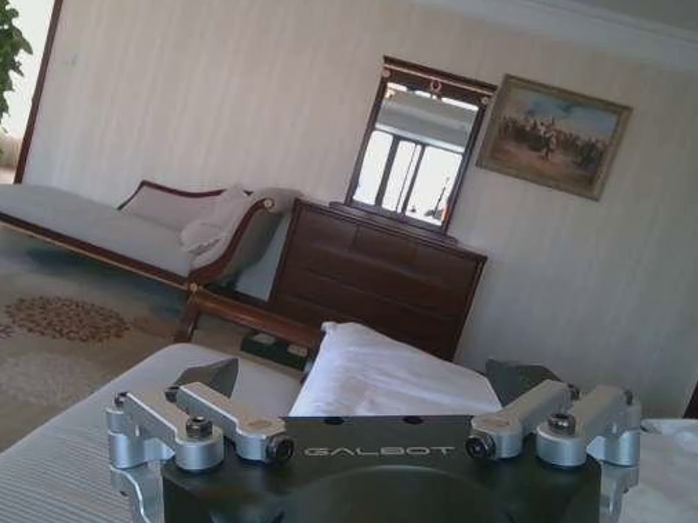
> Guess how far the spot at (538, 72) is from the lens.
3.42m
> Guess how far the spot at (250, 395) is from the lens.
1.48m
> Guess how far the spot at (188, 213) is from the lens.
3.63m
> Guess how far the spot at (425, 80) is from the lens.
3.43m
